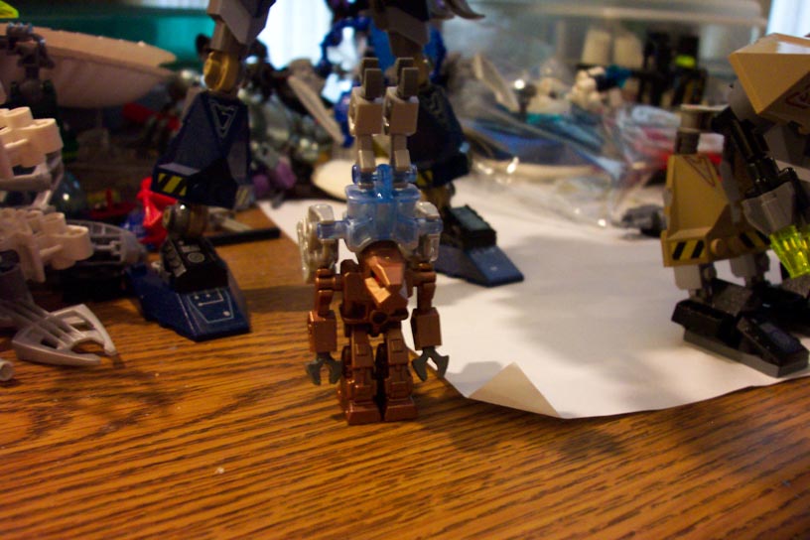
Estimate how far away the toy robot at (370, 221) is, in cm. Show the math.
Endpoints: (365, 59), (392, 421)
True span ~ 8.8 cm
Span in the image = sqrt((392 - 365)**2 + (421 - 59)**2) = 363 px
Focal length ~ 790 px
Depth = focal length * true span / span in the image = 790 * 8.8 / 363 = 19.2 cm
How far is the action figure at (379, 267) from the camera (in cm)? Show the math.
Endpoints: (365, 58), (393, 421)
True span ~ 8.9 cm
Span in the image = sqrt((393 - 365)**2 + (421 - 58)**2) = 364 px
Depth = focal length * true span / span in the image = 790 * 8.9 / 364 = 19.3 cm
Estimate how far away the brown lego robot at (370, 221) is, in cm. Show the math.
Endpoints: (365, 58), (393, 421)
True span ~ 8.9 cm
Span in the image = sqrt((393 - 365)**2 + (421 - 58)**2) = 364 px
Depth = focal length * true span / span in the image = 790 * 8.9 / 364 = 19.3 cm
